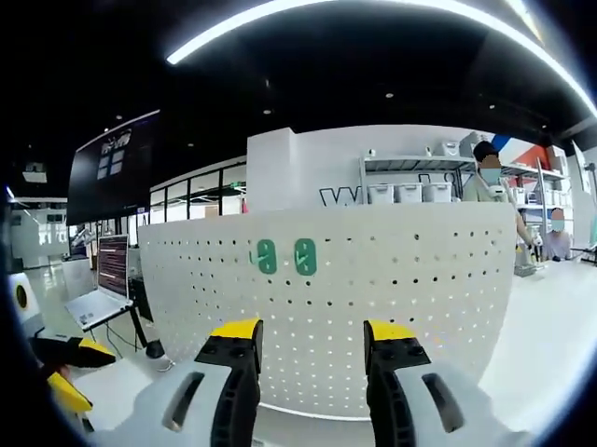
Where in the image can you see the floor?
(42, 282)

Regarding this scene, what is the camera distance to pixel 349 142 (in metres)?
2.601

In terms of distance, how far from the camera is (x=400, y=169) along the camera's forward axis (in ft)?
7.731

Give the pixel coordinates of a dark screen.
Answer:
[112,168]

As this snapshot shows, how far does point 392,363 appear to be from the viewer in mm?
61

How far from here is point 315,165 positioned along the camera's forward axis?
9.004 feet

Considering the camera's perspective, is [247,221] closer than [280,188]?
Yes

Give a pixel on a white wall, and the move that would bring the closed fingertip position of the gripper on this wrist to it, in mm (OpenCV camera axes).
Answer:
(308, 168), offset (-16, -937, 2648)

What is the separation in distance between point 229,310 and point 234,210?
12.213 feet

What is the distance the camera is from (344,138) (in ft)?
8.591

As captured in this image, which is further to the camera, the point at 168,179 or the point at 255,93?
the point at 168,179

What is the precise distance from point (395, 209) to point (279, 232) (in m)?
0.137

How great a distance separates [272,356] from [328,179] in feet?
8.592

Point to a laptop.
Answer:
[103,289]

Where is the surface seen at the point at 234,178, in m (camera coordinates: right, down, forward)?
(-1.467, -1.002, 3.640)

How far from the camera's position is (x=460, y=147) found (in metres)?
1.969

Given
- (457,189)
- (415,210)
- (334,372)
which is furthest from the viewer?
(457,189)

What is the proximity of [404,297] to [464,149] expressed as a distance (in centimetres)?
286.8

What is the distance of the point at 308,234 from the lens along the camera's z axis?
0.750 feet

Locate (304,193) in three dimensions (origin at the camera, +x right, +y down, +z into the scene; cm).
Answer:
(-5.8, -50.8, 279.1)

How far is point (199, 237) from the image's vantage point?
274 mm

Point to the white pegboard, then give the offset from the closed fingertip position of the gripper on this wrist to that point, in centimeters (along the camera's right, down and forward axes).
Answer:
(373, 307), offset (6.6, 3.8, 8.4)

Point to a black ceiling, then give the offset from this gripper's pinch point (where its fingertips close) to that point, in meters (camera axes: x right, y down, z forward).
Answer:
[308, 74], offset (-0.016, -1.837, 1.647)
